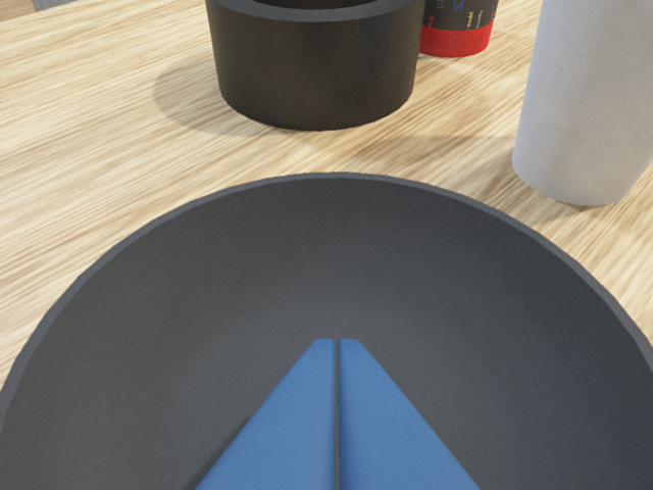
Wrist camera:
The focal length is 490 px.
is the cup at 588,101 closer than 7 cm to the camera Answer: no
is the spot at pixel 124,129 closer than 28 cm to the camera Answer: yes
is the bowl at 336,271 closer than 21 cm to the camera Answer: yes
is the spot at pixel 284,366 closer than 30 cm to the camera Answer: yes
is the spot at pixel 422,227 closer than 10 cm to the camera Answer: no
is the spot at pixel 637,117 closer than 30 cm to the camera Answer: yes
